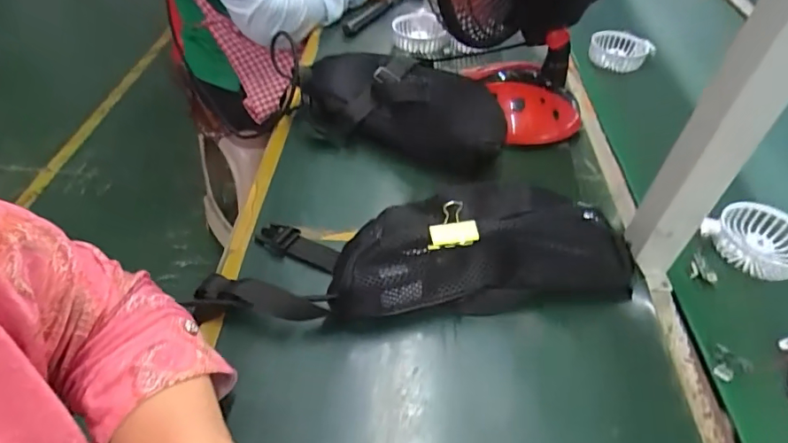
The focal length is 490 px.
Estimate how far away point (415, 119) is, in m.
0.587
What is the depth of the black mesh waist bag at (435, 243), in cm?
46.0
